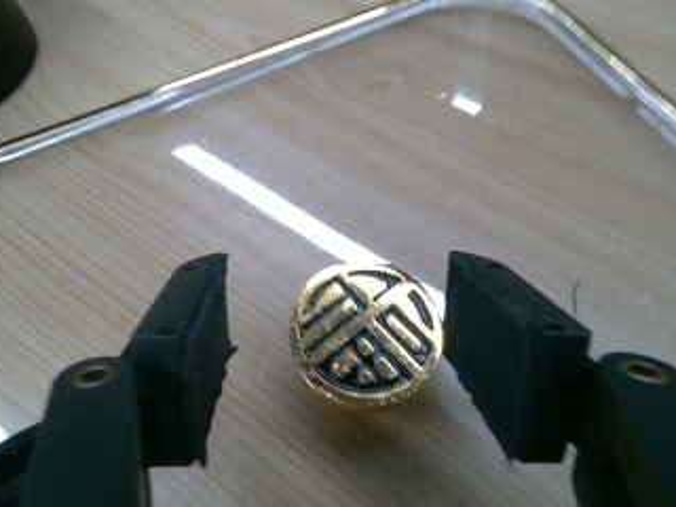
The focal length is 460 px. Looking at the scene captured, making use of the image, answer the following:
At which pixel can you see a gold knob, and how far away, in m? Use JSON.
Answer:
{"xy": [368, 336], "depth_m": 0.087}

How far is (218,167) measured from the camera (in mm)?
157

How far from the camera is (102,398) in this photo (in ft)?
0.190

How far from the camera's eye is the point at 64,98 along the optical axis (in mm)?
178

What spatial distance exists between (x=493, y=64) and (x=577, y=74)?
29 millimetres

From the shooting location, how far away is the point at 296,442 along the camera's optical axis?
0.115 m

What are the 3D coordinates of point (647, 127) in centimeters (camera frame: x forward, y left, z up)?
(16.0, -10.1, 4.2)

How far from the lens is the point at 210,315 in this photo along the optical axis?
79 millimetres

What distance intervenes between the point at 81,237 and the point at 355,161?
0.095 m

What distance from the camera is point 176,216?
14.8 centimetres

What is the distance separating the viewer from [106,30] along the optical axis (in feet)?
0.651

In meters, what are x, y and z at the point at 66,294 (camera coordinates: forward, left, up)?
(0.136, 0.085, -0.013)

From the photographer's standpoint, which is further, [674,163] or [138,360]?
[674,163]

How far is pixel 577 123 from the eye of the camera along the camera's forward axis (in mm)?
162

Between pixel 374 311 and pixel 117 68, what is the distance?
16.5cm

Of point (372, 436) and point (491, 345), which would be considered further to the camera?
point (372, 436)

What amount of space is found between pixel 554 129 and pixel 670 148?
35 millimetres

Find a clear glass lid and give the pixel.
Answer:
[170, 172]

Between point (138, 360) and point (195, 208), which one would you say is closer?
point (138, 360)
